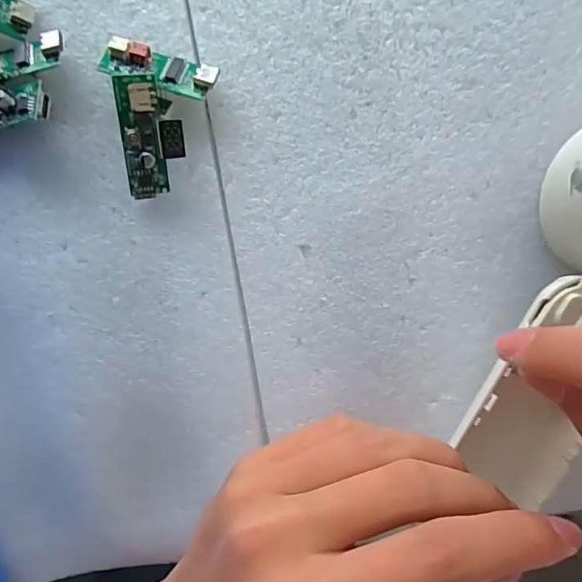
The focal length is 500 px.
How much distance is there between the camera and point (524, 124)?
0.190m

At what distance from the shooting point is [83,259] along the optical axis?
0.613 feet

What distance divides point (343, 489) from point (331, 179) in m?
0.109

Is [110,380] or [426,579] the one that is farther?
[110,380]

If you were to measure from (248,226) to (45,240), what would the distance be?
3.03 inches

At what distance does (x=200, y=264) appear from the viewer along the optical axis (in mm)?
189

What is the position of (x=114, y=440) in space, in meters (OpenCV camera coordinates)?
(-0.072, 0.061, 0.193)

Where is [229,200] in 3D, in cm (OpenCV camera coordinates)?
(-2.3, -3.3, 18.8)

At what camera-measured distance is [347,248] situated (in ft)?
0.623

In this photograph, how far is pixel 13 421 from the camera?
19.1cm

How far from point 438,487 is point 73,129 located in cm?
17.5

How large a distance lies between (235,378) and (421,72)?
12.9cm

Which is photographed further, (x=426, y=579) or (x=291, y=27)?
(x=291, y=27)

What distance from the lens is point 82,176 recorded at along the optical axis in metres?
0.188

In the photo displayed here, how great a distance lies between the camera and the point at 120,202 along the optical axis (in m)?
0.187

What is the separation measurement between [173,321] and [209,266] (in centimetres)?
2.6

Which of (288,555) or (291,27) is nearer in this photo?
(288,555)

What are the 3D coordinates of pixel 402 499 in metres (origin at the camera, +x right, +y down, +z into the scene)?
(0.032, 0.060, 0.139)

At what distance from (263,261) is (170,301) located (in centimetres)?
3.9

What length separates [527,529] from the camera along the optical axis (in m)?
0.136

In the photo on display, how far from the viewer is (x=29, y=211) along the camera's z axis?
187mm
